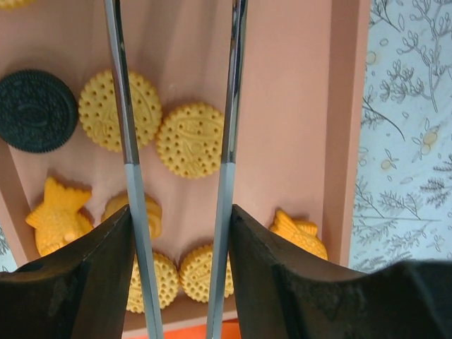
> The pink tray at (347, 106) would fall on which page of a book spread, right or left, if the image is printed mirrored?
left
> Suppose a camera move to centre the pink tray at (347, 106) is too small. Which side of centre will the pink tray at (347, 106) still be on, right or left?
right
